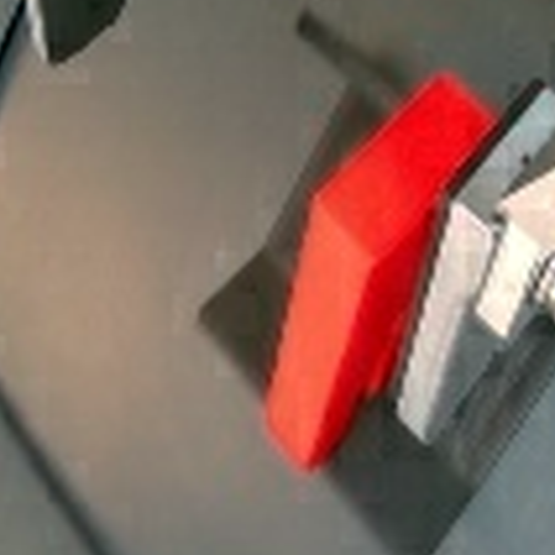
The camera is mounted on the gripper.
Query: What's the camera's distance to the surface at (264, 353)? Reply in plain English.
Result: From where the picture was taken, the surface at (264, 353) is about 34 cm away.
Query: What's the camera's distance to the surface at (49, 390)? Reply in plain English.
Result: From where the picture was taken, the surface at (49, 390) is about 42 cm away.
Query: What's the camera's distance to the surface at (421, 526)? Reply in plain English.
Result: From where the picture was taken, the surface at (421, 526) is about 32 cm away.
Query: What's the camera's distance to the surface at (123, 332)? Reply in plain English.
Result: From where the picture was taken, the surface at (123, 332) is about 41 cm away.
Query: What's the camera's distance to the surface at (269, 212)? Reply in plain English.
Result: From where the picture was taken, the surface at (269, 212) is about 37 cm away.
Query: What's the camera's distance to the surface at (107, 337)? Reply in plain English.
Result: From where the picture was taken, the surface at (107, 337) is about 41 cm away.
